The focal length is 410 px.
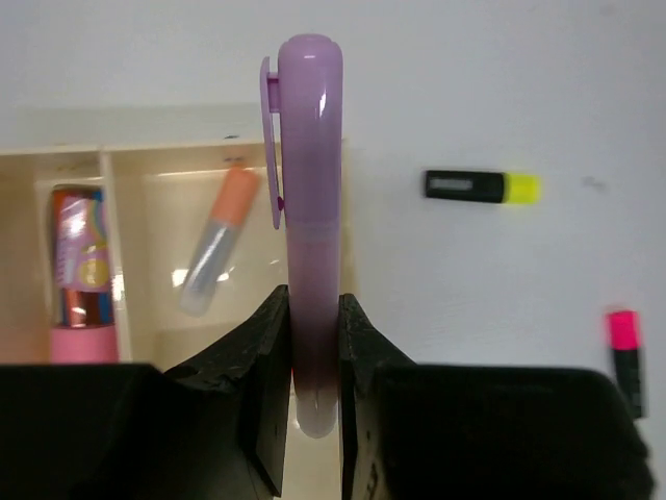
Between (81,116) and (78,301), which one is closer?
(78,301)

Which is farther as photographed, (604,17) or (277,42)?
(604,17)

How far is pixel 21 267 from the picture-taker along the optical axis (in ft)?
0.88

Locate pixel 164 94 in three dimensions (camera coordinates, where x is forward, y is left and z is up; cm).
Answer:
(31.4, 13.0, 12.3)

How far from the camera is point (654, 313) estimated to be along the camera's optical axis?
15.94 inches

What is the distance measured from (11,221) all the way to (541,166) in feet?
1.39

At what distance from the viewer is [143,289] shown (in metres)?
0.30

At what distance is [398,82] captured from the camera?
0.35 meters

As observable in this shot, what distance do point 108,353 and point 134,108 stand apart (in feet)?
0.60

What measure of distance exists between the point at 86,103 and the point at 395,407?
0.35m

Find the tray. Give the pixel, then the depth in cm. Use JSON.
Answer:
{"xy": [168, 149], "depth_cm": 25.0}

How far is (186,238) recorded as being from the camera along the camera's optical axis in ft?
1.04

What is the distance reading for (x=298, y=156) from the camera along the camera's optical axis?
98mm

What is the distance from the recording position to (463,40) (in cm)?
36.0

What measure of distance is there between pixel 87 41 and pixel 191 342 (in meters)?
0.24

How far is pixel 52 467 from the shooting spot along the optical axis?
0.095 feet

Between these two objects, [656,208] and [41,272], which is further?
[656,208]

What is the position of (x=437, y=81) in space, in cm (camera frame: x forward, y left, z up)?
(35.6, -9.2, 15.1)

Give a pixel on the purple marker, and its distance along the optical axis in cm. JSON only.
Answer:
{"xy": [309, 156], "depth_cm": 9.8}
